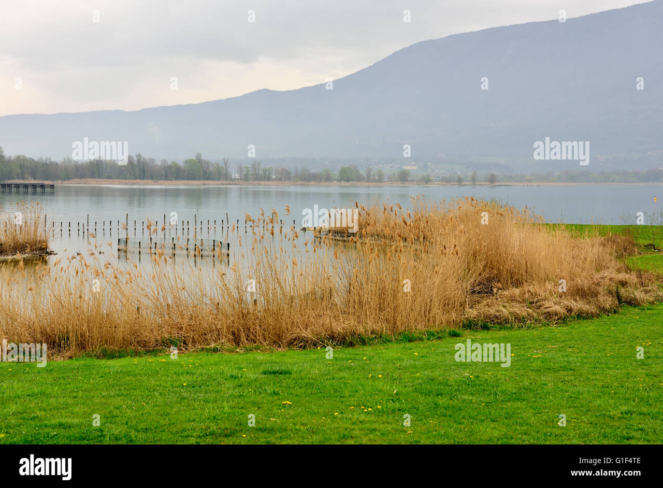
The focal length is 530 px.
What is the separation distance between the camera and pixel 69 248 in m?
36.5

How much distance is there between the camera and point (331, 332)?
1097 cm

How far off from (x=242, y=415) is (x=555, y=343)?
21.3 feet

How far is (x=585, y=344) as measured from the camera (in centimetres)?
963

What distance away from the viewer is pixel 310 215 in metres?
69.0

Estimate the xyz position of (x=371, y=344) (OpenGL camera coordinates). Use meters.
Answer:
(0.81, -2.03, -10.83)

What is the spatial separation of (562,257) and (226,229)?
4207 cm

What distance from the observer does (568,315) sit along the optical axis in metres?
12.6

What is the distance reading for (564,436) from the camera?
16.7 feet

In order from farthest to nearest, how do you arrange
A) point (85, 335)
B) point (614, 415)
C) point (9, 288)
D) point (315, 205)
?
point (315, 205)
point (9, 288)
point (85, 335)
point (614, 415)

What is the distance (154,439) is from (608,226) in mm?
31602

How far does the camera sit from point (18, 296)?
1124cm

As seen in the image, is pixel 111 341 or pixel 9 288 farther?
pixel 9 288

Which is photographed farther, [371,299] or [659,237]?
[659,237]

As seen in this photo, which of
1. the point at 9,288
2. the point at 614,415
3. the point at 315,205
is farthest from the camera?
the point at 315,205

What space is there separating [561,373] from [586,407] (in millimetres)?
1584

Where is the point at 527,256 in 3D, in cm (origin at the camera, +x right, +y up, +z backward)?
(552, -36, -1507)

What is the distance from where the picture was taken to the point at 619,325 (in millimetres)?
11382

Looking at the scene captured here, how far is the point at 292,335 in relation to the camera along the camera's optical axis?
425 inches

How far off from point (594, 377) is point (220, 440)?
504 cm

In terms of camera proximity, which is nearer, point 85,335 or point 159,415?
point 159,415

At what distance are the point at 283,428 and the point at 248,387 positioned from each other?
1649 millimetres
